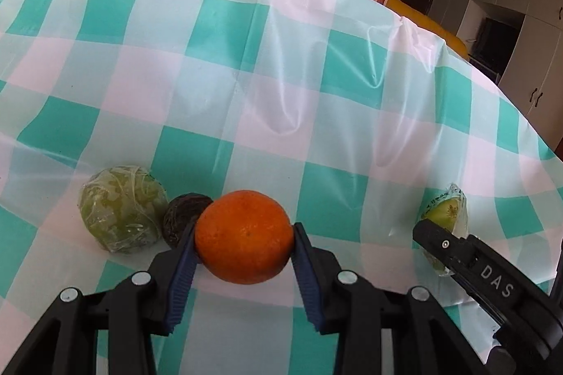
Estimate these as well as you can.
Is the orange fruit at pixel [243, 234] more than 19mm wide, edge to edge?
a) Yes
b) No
a
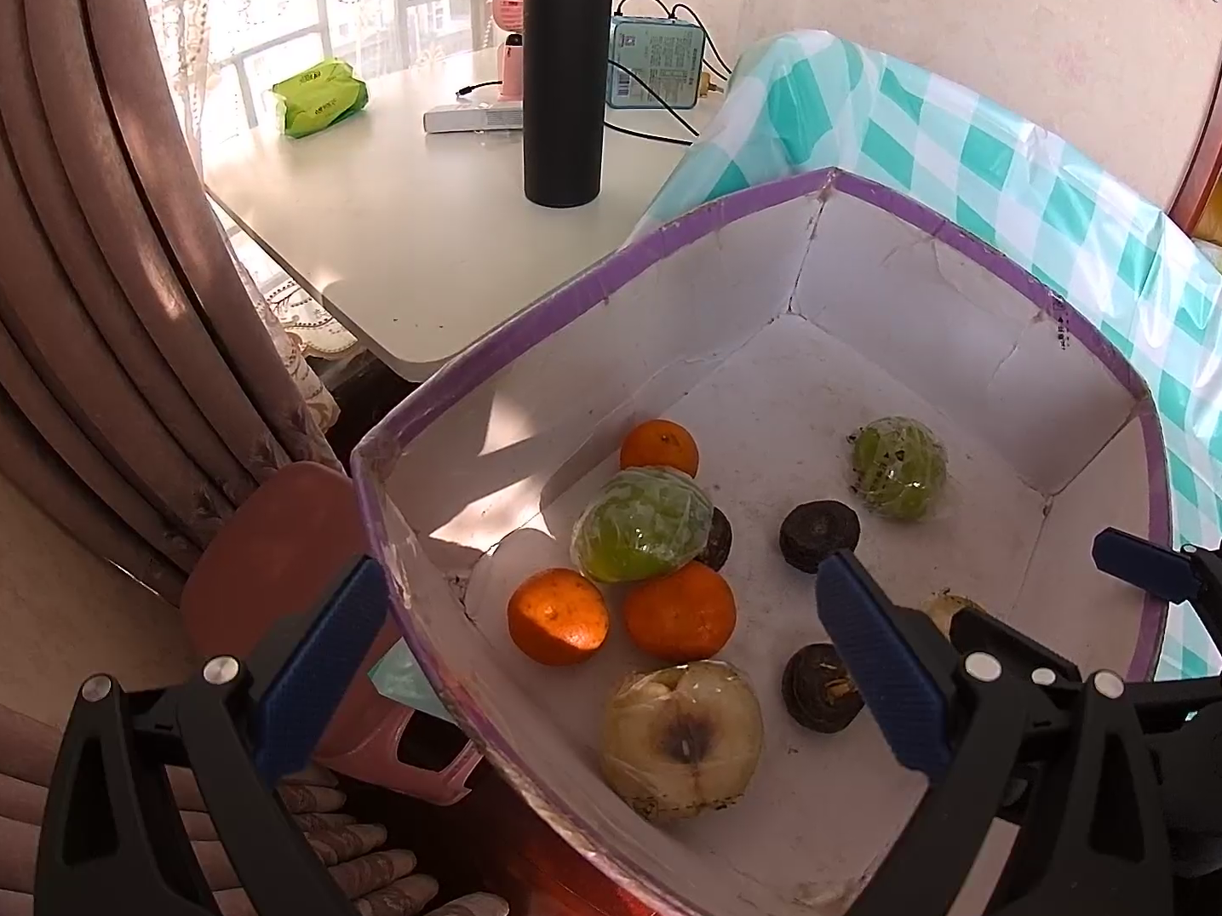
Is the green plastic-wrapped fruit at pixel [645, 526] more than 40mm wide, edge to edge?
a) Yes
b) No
a
